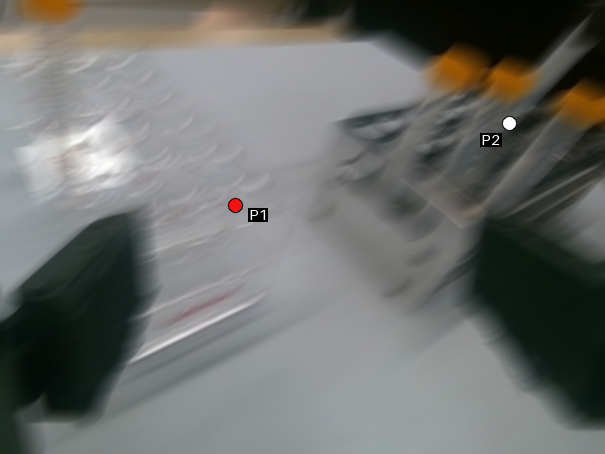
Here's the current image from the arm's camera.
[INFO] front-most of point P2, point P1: point P1
